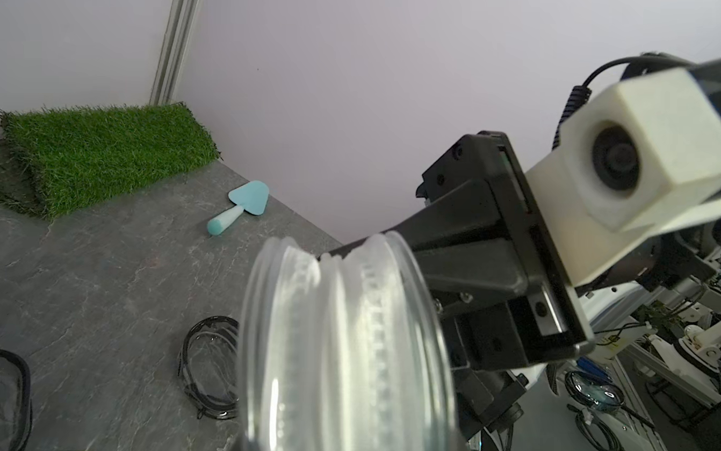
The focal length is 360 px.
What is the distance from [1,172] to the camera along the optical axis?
0.44m

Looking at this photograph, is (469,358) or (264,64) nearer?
(469,358)

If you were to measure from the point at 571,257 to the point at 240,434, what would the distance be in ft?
0.44

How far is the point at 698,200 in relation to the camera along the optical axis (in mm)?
83

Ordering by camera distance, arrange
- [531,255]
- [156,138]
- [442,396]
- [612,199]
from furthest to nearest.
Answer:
[156,138], [531,255], [612,199], [442,396]

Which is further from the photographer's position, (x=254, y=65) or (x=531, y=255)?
(x=254, y=65)

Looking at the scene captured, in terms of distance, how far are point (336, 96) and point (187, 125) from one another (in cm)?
30.8

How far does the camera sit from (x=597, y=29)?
0.59 m

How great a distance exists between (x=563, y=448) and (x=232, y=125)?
2.771 ft

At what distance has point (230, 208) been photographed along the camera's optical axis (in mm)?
633

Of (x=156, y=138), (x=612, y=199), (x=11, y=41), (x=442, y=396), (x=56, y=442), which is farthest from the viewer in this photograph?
(x=156, y=138)

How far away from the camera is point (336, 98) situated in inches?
28.06

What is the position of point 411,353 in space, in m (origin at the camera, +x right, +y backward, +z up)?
(0.009, -0.071, -0.023)

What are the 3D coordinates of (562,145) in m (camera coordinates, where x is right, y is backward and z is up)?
(0.058, -0.107, 0.022)

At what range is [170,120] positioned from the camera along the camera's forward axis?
682 mm

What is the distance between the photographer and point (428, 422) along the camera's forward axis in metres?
0.07

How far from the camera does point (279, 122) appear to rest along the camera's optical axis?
0.75 m

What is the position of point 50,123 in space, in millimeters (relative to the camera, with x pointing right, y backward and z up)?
(-462, -504, 142)

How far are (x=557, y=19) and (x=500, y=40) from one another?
89 millimetres

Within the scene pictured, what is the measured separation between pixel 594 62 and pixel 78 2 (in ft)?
2.72

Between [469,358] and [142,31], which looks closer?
[469,358]

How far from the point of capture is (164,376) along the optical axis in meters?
0.39

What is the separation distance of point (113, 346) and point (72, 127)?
1.139 ft
